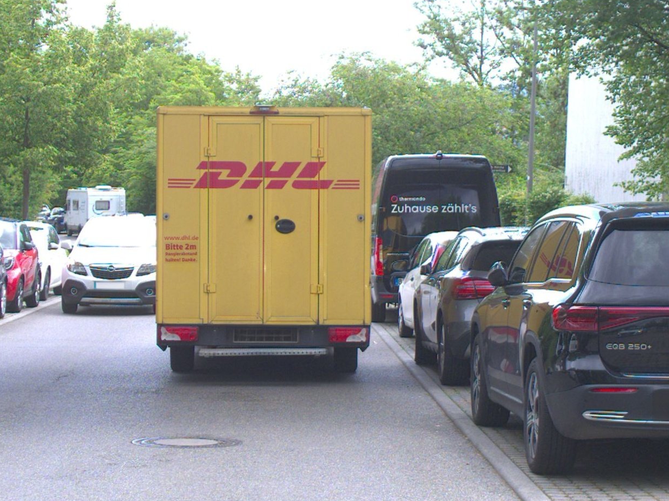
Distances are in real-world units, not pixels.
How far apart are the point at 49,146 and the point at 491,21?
42041 mm

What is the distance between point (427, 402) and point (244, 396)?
5.49 ft

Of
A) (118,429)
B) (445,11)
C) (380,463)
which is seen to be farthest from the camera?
(445,11)

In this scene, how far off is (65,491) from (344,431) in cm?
382

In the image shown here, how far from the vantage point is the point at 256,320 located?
57.7 feet

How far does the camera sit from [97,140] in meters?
40.6

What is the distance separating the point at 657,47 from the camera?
28312 mm

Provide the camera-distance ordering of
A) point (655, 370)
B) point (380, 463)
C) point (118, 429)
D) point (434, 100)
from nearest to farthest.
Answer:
point (655, 370) < point (380, 463) < point (118, 429) < point (434, 100)

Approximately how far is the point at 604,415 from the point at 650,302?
2.24 feet

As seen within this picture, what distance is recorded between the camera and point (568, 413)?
10909mm

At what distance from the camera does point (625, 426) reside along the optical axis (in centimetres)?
1046

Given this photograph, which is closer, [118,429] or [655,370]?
[655,370]

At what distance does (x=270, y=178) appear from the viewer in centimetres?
1758

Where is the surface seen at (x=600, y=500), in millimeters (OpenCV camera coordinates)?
(1483, 1388, 10434)

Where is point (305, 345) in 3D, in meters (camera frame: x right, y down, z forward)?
(-0.27, 0.89, 17.64)

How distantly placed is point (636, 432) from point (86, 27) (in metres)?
31.7

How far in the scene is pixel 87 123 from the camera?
131 feet

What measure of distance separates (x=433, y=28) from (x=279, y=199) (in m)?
62.3

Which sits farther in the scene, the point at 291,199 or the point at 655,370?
the point at 291,199

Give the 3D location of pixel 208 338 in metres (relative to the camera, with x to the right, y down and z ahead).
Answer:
(-1.19, 0.83, 17.57)

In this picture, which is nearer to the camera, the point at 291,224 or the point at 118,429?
the point at 118,429

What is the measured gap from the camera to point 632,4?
26.3 m

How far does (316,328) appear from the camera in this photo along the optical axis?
57.7 ft
